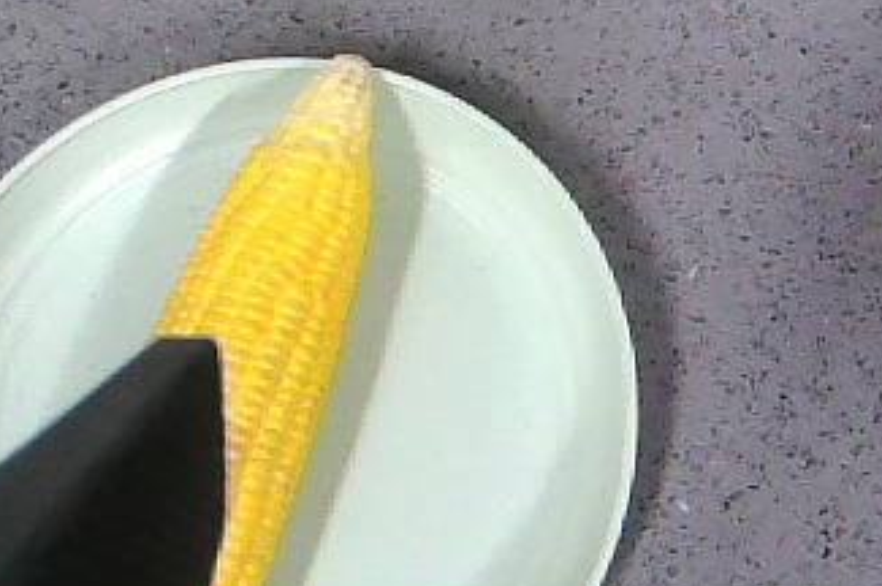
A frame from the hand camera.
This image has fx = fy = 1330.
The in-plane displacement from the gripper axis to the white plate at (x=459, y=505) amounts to 0.029m left and 0.154m down.
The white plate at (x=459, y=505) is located 0.247m from the end effector's fingertips.
